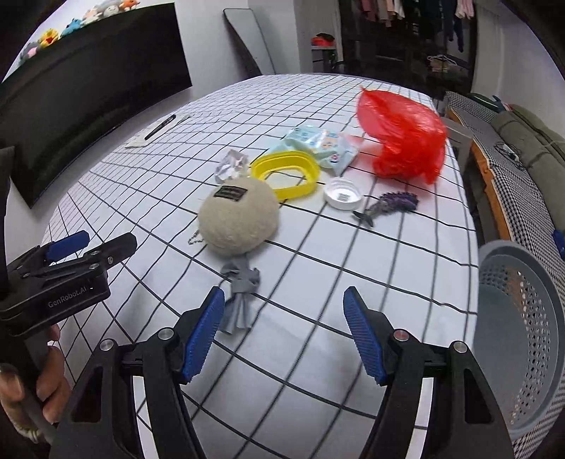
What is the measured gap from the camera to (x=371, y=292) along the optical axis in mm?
146

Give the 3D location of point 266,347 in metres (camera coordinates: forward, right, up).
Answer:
(0.130, -0.011, -0.070)

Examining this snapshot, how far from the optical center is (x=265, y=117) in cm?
38.9

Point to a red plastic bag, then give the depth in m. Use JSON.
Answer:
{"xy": [403, 136], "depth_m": 0.179}

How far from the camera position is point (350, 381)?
0.11 metres

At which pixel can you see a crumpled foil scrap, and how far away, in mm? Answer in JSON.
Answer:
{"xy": [231, 166], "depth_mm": 218}

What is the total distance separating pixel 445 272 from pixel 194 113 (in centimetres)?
65.8

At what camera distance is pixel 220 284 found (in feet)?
0.53

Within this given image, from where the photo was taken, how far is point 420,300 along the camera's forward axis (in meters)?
0.14

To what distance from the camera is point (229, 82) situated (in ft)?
5.44

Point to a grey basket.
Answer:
(519,328)

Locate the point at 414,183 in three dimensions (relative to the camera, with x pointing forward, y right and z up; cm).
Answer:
(21.9, 15.7, 6.8)

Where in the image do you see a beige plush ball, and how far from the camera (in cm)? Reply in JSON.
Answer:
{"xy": [238, 215], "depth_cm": 15.5}

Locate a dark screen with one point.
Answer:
(88,85)

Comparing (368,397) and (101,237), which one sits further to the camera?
(101,237)

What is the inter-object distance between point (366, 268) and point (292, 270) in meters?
0.06

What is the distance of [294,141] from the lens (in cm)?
24.3

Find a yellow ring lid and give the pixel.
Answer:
[284,173]

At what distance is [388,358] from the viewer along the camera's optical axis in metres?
0.06

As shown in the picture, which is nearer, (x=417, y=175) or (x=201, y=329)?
(x=201, y=329)

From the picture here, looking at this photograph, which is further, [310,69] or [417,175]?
[310,69]

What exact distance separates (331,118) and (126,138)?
4.556 ft

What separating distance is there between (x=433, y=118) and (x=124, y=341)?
1.150 feet
